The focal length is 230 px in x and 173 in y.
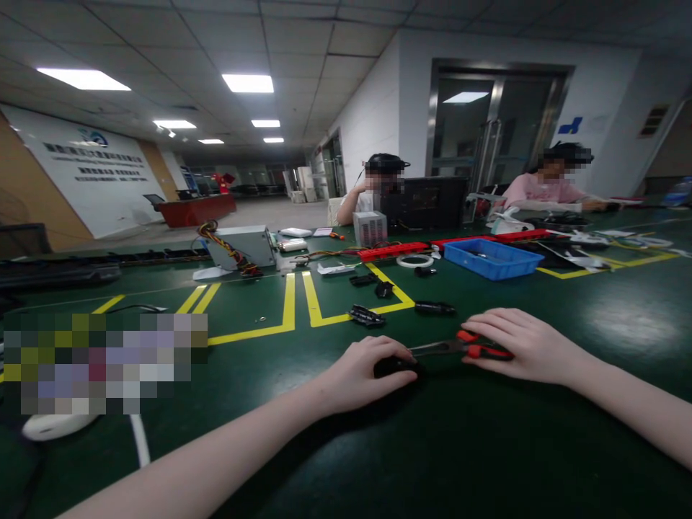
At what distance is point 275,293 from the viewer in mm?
540

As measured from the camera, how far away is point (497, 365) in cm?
25.8

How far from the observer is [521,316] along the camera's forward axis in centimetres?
26.6

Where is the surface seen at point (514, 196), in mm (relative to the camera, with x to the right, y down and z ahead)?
(1094, -545, 1435)

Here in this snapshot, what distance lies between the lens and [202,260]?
87.4 cm

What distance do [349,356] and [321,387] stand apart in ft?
0.16

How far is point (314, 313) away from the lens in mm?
441

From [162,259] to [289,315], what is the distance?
0.69 meters

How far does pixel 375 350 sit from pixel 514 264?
42.7 cm

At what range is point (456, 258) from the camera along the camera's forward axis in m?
0.60

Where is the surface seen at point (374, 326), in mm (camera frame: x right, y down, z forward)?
(48, 148, 381)

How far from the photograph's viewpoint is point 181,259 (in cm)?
85.6

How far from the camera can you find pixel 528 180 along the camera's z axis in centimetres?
149.0

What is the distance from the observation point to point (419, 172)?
285.9cm

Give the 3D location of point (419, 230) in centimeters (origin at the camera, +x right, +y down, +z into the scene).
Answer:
(32.3, -16.9, 98.3)

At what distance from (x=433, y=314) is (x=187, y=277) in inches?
29.42
